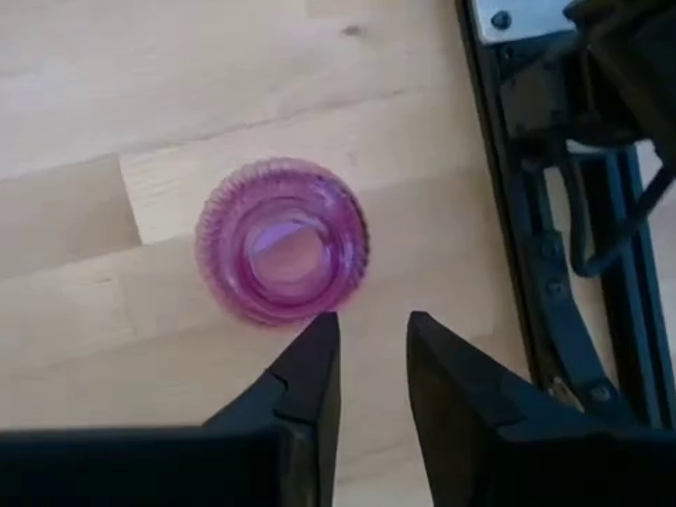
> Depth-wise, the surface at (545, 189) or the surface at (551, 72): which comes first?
surface at (551, 72)
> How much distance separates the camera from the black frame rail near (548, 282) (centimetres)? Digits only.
24.0
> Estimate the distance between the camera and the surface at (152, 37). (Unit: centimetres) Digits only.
22.0
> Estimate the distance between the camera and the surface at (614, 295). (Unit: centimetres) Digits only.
25.9
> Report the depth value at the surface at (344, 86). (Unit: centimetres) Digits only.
23.7
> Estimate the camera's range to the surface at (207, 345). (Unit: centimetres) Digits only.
23.8
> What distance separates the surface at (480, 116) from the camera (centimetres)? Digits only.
24.8
